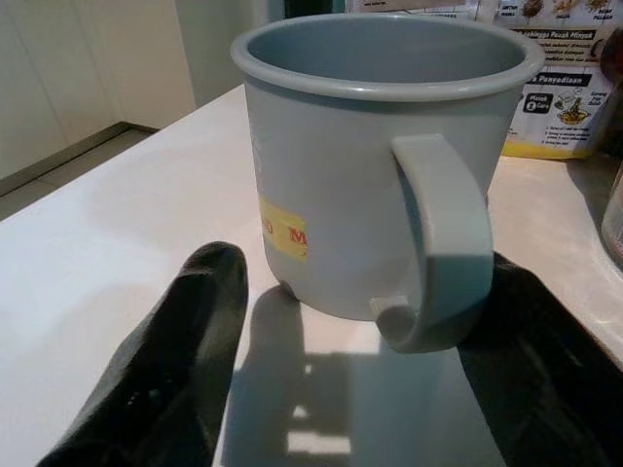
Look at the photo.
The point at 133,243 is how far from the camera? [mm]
164 millimetres

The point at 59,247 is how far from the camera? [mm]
163 millimetres

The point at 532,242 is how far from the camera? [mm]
158 millimetres

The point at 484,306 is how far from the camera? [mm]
74 millimetres

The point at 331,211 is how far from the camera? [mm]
104 millimetres

